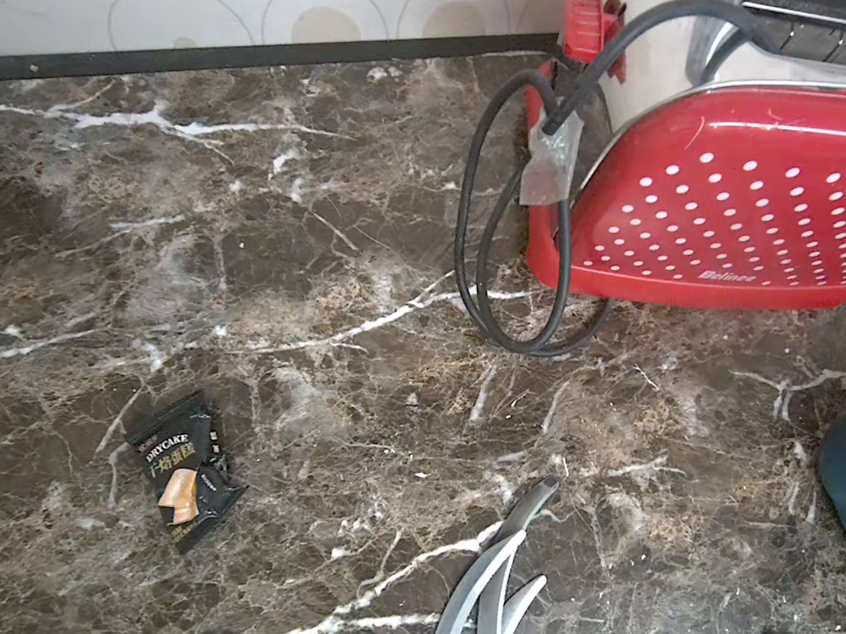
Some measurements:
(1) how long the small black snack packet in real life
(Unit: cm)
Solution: 7.5 cm
